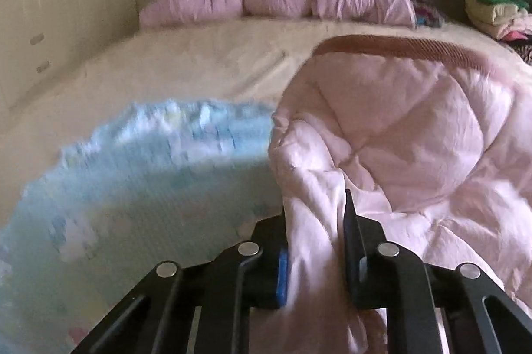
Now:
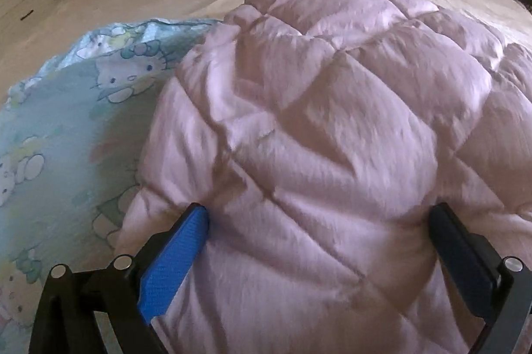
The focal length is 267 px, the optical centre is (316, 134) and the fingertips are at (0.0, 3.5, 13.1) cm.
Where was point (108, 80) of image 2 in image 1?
[181, 155]
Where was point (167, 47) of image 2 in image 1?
[234, 131]
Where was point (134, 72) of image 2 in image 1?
[206, 150]
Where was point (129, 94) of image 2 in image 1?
[211, 170]
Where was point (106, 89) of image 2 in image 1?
[182, 163]
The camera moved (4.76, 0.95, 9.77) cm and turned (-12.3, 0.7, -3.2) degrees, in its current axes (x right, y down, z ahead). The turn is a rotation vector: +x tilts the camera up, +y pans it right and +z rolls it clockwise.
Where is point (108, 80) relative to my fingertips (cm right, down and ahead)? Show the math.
In image 1: (181, 155)
Lens distortion: too large to triangulate
Estimated depth ≈ 22.7 cm
Right of the camera ≈ -23.3 cm
Down from the camera ≈ -6.0 cm
Offset = (right, down, depth) - fingertips = (-23.3, -6.0, 22.7) - (0.0, 3.5, 13.1) = (-23.3, -9.5, 9.6) cm
Between the fingers? no
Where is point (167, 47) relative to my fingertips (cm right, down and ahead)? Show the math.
In image 1: (234, 131)
Lens distortion: too large to triangulate
Estimated depth ≈ 25.6 cm
Right of the camera ≈ -16.8 cm
Down from the camera ≈ -9.8 cm
Offset = (right, down, depth) - fingertips = (-16.8, -9.8, 25.6) - (0.0, 3.5, 13.1) = (-16.8, -13.3, 12.5) cm
Between the fingers? no
